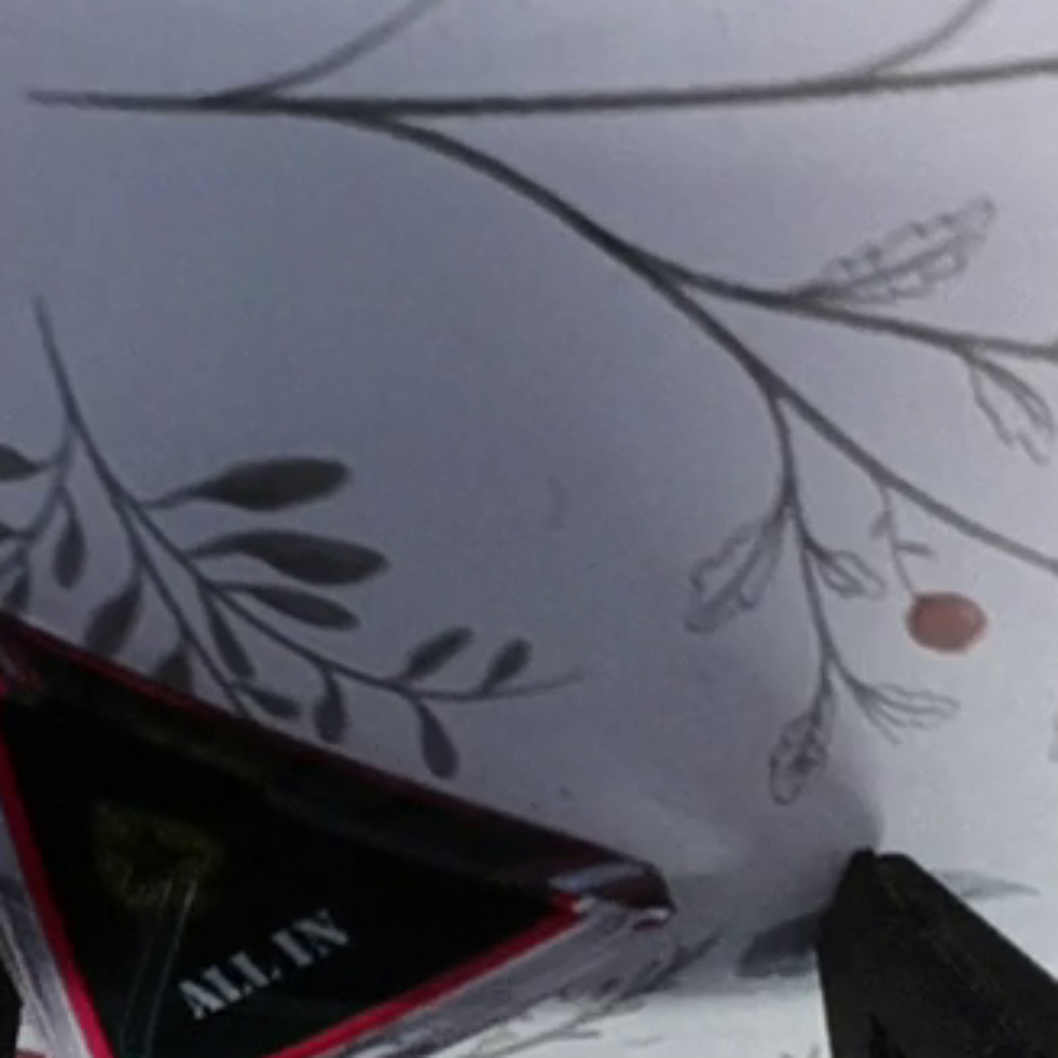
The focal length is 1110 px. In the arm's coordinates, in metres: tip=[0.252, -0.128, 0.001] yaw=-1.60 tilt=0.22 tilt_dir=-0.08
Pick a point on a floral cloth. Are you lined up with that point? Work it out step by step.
Floral cloth: pixel (464, 224)
Where the gripper would land: (424, 925)
Gap right in the image ≈ 0.003 m
Gap up in the image ≈ 0.064 m
Image right, in the arm's axes = (cos(yaw), sin(yaw)) = (cos(-1.60), sin(-1.60)) = (-0.029, -1.000)
Image up, in the arm's axes = (-sin(yaw), cos(yaw)) = (1.000, -0.029)
Move = gap right × image right + gap up × image up = 0.003 × (-0.029, -1.000) + 0.064 × (1.000, -0.029) = (0.064, -0.005) m
Goal = tip + move = (0.252, -0.128) + (0.064, -0.005) = (0.316, -0.133) m
Distance to move = √(0.064² + (-0.005)²) = 0.064 m
Lined up (within 0.02 m)? 0.064 ≥ 0.02, so no
